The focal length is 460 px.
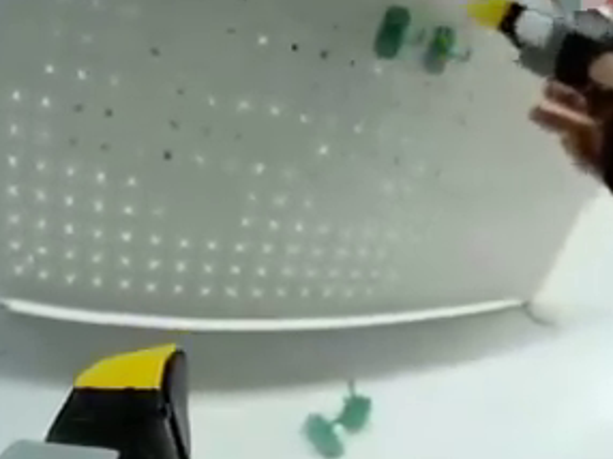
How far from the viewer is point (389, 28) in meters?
0.340

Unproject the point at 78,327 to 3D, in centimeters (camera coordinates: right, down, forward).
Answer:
(-22.2, 10.1, 39.4)

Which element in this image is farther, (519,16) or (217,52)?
(217,52)

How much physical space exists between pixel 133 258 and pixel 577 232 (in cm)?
103.5

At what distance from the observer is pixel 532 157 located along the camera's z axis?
47.8 centimetres

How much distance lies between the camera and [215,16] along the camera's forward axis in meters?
0.298

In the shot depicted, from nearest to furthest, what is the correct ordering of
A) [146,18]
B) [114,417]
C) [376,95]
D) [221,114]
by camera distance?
[114,417]
[146,18]
[221,114]
[376,95]

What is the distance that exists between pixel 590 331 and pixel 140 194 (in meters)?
0.646

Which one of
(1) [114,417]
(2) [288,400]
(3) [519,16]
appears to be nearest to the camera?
(1) [114,417]

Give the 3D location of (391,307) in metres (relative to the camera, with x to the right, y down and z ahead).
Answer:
(0.096, 0.094, 0.531)

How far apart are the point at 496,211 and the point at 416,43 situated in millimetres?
241

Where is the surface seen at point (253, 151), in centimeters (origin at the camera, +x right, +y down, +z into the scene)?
(-4.3, -6.2, 36.7)

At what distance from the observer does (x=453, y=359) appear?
503 millimetres

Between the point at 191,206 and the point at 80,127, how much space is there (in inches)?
4.47

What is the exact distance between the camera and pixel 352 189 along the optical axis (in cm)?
41.8

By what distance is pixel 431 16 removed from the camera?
1.129 feet

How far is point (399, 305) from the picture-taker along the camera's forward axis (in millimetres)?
533

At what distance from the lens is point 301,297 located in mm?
472

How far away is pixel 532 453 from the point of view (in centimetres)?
38.1

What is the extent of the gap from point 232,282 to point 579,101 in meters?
0.336

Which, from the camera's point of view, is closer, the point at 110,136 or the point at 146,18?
the point at 146,18

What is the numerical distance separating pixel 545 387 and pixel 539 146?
0.969 ft

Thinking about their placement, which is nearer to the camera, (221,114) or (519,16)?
(519,16)
